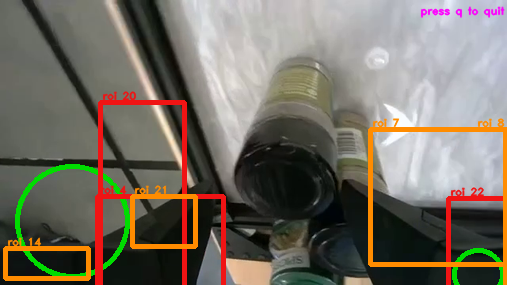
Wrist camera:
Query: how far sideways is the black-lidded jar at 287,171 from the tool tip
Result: right 0.2 cm
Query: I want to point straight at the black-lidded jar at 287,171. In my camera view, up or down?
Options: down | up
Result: up
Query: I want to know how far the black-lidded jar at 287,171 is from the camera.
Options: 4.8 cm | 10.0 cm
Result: 10.0 cm
